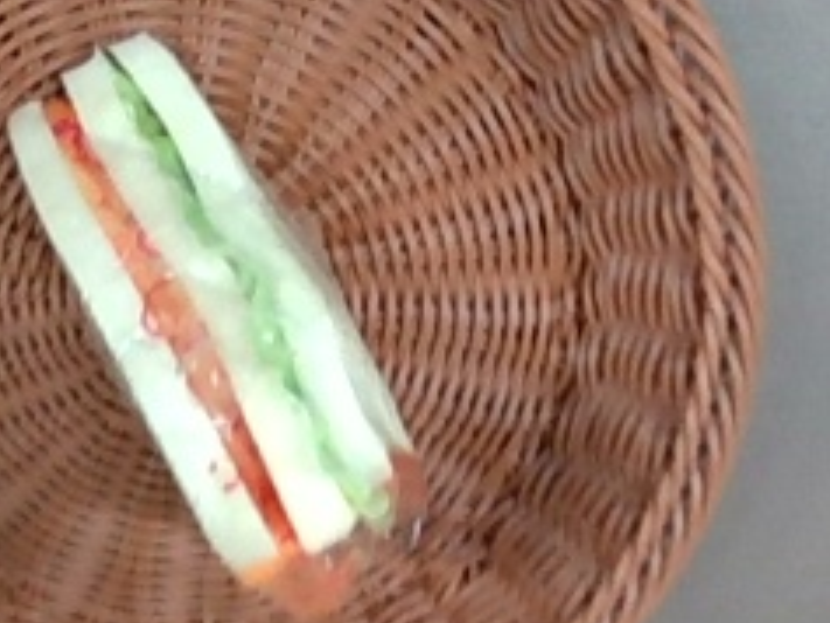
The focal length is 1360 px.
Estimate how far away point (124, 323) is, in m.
0.312
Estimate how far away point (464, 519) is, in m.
0.403
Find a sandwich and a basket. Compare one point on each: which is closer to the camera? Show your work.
Sandwich: at (236, 348), depth: about 29.8 cm
Basket: at (453, 43), depth: about 36.2 cm
Depths: 29.8 < 36.2
Closer to the camera: sandwich
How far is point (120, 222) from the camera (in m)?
0.325
